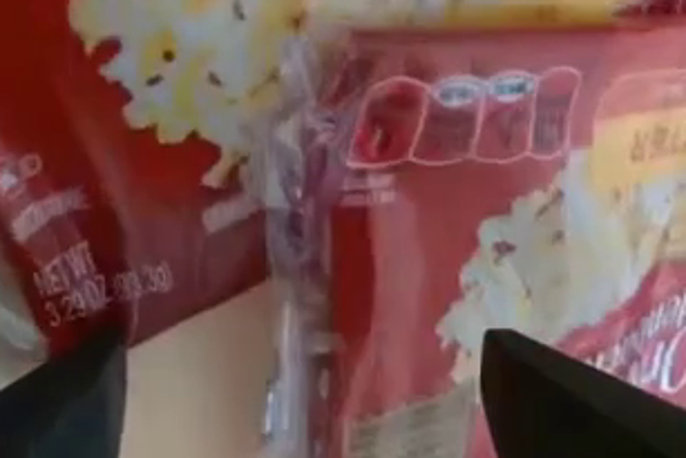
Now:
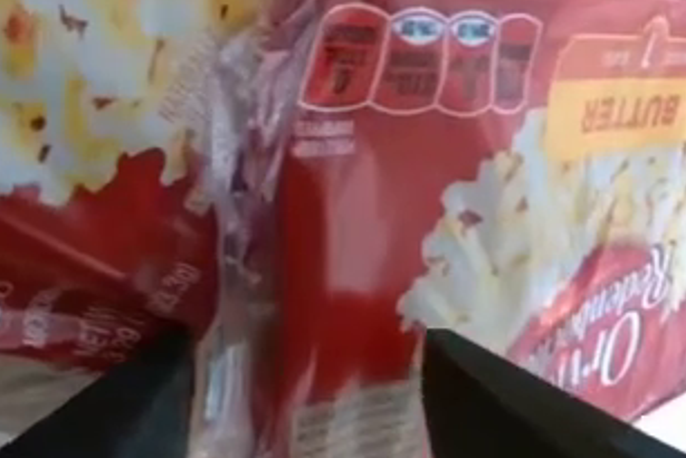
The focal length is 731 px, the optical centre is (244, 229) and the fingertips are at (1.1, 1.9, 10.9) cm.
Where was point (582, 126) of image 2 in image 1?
[631, 156]
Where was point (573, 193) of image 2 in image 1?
[623, 218]
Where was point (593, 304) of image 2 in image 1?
[649, 319]
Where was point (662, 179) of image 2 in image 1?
out of view
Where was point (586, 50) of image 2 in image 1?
[634, 87]
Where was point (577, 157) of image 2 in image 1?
[626, 185]
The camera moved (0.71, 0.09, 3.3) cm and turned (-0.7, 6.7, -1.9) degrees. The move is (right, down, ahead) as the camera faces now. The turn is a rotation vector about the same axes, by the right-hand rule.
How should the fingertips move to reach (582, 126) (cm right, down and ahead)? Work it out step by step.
Same point in image 1: (631, 156)
Lens distortion: too large to triangulate
Depth ≈ 13.2 cm
Right of the camera = (x - centre x) · depth / focal length = (582 - 244) · 13.2 / 731 = 6.1 cm
Down from the camera = (y - centre y) · depth / focal length = (126 - 229) · 13.2 / 731 = -1.9 cm
Offset = (right, down, depth) - fingertips = (6.1, -1.9, 13.2) - (1.1, 1.9, 10.9) = (5.0, -3.8, 2.3) cm
Would the fingertips close on that exact spot? no
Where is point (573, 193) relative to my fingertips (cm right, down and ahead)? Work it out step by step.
Same point in image 1: (623, 218)
Lens distortion: too large to triangulate
Depth ≈ 13.8 cm
Right of the camera = (x - centre x) · depth / focal length = (573 - 244) · 13.8 / 731 = 6.2 cm
Down from the camera = (y - centre y) · depth / focal length = (193 - 229) · 13.8 / 731 = -0.7 cm
Offset = (right, down, depth) - fingertips = (6.2, -0.7, 13.8) - (1.1, 1.9, 10.9) = (5.1, -2.6, 2.9) cm
Would the fingertips close on that exact spot? no
